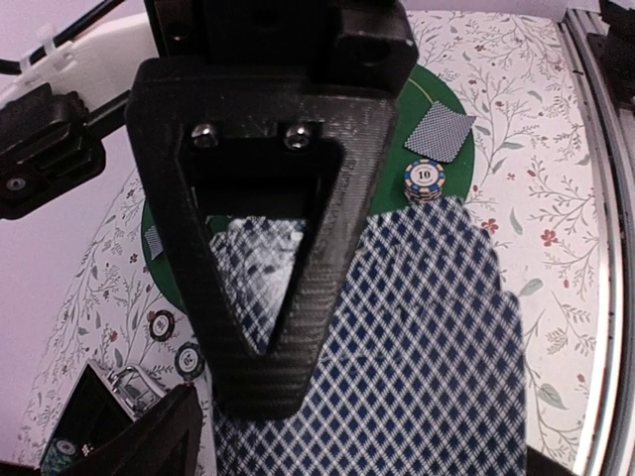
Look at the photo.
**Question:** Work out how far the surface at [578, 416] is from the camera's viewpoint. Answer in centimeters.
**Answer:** 19.2 cm.

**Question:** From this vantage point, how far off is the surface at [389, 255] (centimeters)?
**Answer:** 7.1 cm.

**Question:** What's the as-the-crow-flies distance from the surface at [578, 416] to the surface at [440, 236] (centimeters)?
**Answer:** 27.3 cm.

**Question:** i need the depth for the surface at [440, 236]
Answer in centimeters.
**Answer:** 6.9 cm.

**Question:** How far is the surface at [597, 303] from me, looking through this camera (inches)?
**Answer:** 9.0 in.

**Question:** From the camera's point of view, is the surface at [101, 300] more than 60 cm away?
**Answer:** No.

